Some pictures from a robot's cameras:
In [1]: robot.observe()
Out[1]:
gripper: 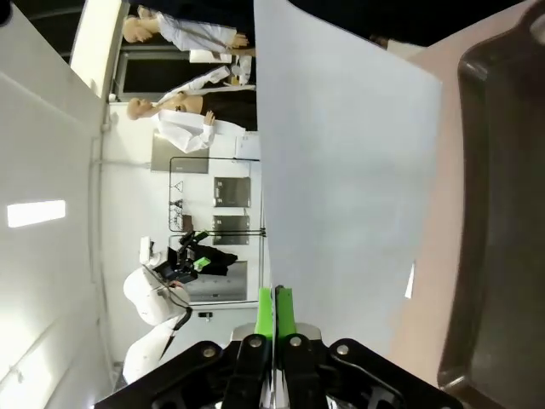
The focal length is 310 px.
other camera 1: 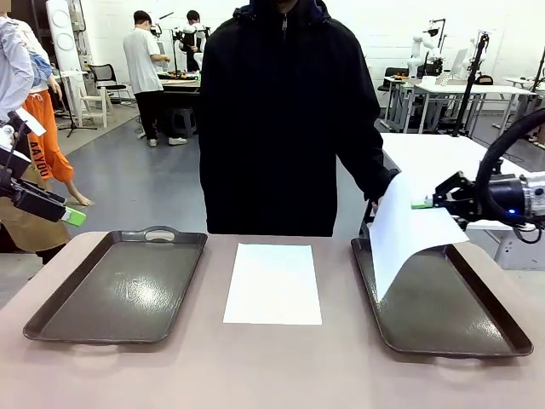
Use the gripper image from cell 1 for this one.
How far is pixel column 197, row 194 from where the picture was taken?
Roughly 4.16 metres
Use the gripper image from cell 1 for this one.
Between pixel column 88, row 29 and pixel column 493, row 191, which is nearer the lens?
Pixel column 493, row 191
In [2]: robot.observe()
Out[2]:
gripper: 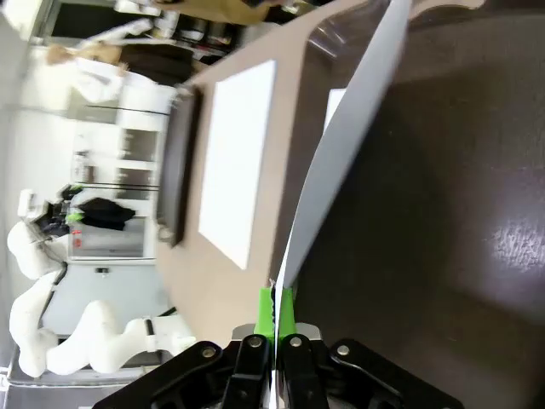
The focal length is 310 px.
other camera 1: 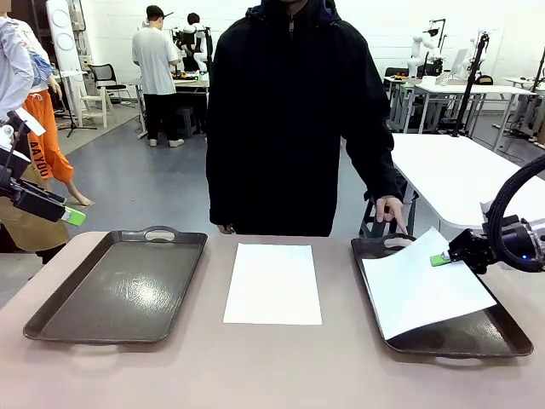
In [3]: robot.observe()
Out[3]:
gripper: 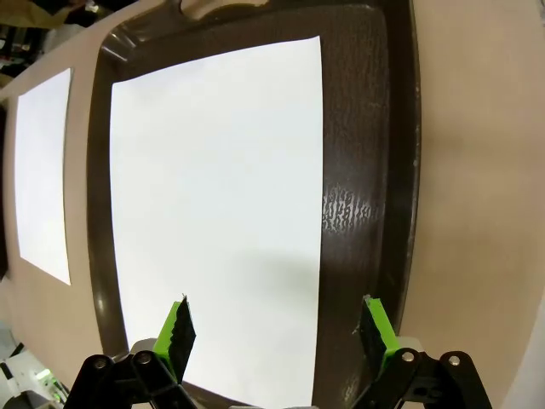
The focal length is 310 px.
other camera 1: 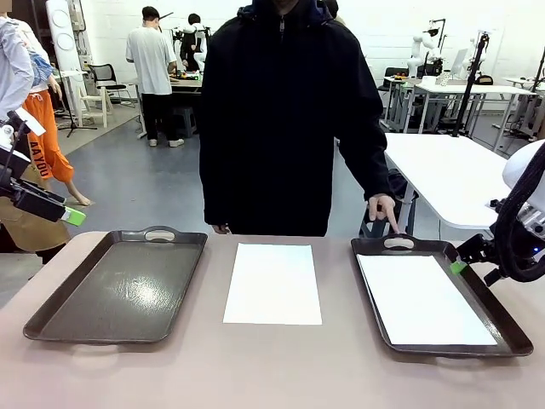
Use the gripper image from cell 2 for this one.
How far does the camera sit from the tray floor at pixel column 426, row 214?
Roughly 0.19 metres
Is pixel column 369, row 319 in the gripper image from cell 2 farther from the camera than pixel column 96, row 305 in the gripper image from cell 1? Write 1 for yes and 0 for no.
0
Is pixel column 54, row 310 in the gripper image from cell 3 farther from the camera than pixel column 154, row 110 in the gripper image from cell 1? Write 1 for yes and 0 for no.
0
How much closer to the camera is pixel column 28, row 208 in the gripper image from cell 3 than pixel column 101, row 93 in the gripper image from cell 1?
3.19 metres
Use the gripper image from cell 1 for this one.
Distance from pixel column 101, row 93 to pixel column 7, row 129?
Roughly 2.20 metres
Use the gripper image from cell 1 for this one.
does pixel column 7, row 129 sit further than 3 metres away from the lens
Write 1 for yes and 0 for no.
0
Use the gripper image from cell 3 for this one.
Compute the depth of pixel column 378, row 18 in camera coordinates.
Roughly 0.17 metres
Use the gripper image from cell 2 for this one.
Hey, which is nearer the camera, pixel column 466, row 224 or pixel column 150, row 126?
Pixel column 466, row 224
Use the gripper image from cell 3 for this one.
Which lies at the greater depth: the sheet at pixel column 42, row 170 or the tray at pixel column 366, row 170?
The sheet
